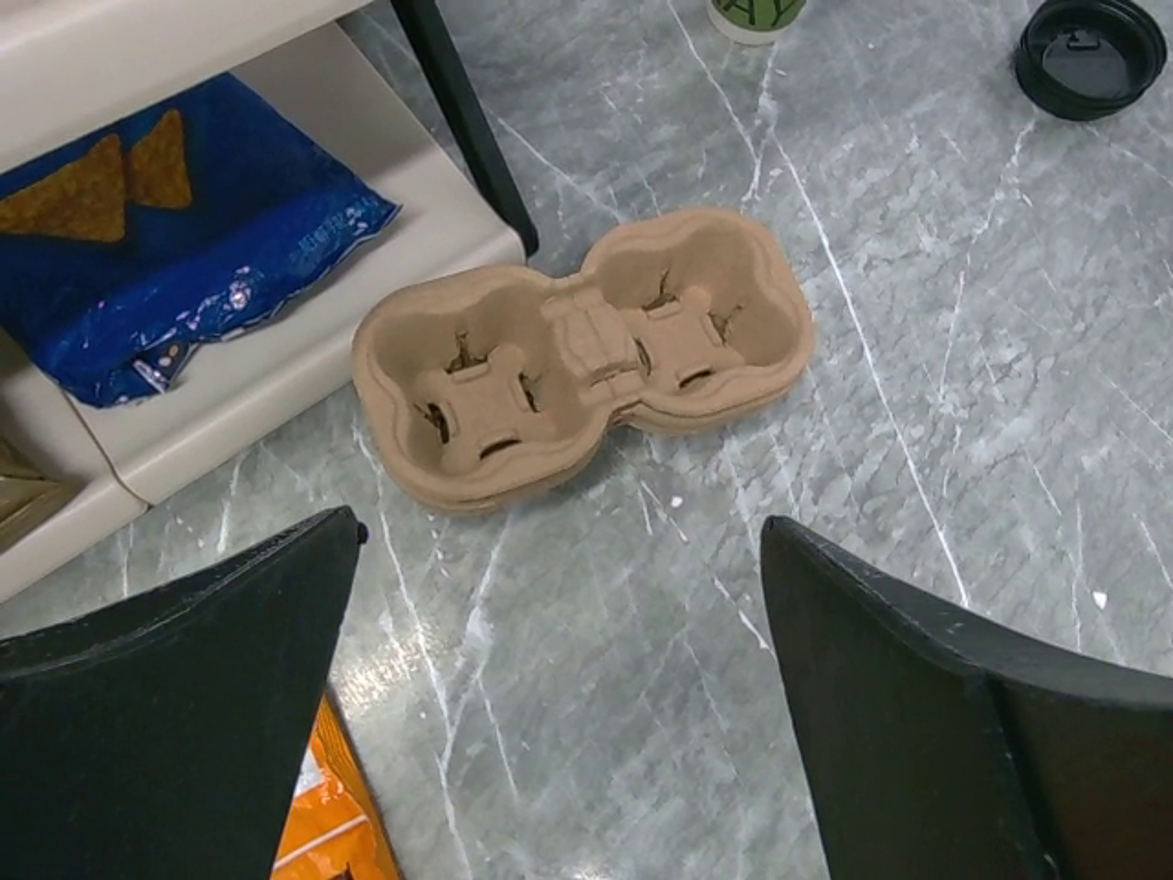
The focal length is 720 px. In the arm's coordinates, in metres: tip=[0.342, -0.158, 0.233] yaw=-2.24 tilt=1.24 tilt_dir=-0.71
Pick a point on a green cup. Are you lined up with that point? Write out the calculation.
Green cup: at (756, 26)
Where the gripper would land, going straight down: (524, 636)
Error right in the picture ≈ 0.133 m
Error up in the picture ≈ 0.388 m
Picture right, in the arm's axes = (cos(yaw), sin(yaw)) = (cos(-2.24), sin(-2.24)) = (-0.620, -0.784)
Picture up, in the arm's axes = (-sin(yaw), cos(yaw)) = (0.784, -0.620)
Move = error right * picture right + error up * picture up = 0.133 * (-0.620, -0.784) + 0.388 * (0.784, -0.620) = (0.222, -0.345) m
Target = tip + move = (0.342, -0.158) + (0.222, -0.345) = (0.564, -0.503) m
Length of the move = sqrt(0.222^2 + (-0.345)^2) = 0.410 m
Lined up (within 0.02 m)? 0.410 >= 0.02, so no
